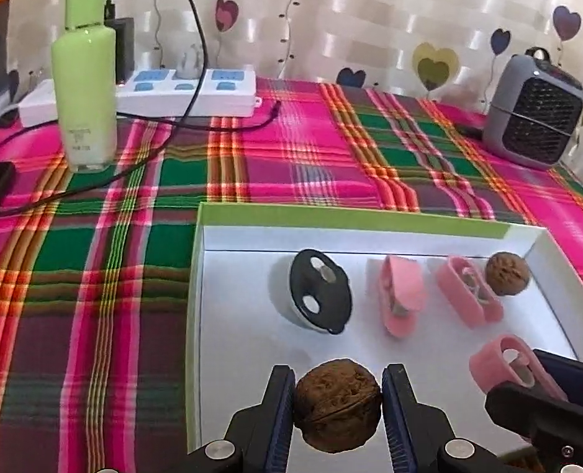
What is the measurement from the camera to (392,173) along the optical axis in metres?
0.321

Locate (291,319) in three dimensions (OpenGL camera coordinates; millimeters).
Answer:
(0, -43, -194)

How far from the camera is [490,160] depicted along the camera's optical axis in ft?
1.283

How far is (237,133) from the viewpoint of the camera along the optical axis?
13.21 inches

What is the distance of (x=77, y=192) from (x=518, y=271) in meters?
0.307

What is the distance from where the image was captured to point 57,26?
0.378 meters

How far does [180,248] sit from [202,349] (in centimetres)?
7.1

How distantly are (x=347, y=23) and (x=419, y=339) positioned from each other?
1.378 feet

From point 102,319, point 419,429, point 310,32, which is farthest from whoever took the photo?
point 310,32

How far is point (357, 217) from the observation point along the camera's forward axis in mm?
216

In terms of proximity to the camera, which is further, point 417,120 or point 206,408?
point 417,120

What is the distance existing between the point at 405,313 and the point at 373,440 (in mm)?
70

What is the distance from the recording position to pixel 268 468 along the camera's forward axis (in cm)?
7.0

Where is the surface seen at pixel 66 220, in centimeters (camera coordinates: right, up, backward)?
(-15.3, 1.5, -22.9)

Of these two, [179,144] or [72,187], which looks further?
[179,144]

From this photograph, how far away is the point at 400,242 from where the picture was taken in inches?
9.18

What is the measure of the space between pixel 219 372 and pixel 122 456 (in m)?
0.061

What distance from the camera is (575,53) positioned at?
46.0 cm

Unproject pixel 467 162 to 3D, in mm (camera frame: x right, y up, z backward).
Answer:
(185, 83, -375)

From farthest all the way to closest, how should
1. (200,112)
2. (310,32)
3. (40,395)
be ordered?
(310,32) → (200,112) → (40,395)

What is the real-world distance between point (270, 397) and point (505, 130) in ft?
1.328

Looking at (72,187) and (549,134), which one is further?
(549,134)

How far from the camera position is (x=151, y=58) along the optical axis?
0.467m
